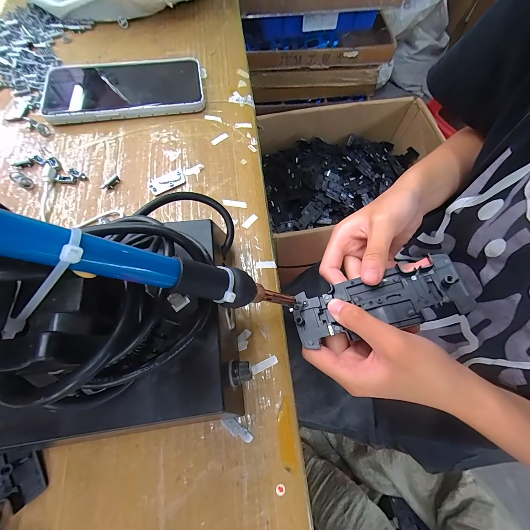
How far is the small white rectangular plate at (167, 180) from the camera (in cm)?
24.5
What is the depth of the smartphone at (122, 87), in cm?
28.2
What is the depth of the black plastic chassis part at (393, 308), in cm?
20.0
